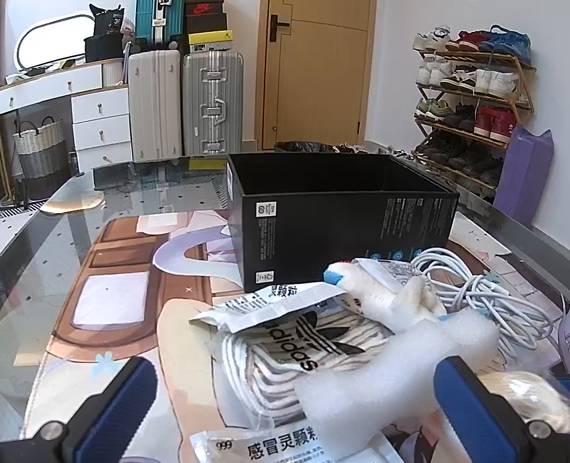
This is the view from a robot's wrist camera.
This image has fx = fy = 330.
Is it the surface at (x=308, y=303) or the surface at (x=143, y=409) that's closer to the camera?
surface at (x=143, y=409)
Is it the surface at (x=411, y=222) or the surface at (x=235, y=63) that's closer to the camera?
surface at (x=411, y=222)
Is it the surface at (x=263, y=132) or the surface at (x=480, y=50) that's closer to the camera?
surface at (x=480, y=50)
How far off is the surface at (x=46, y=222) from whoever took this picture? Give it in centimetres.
34.7
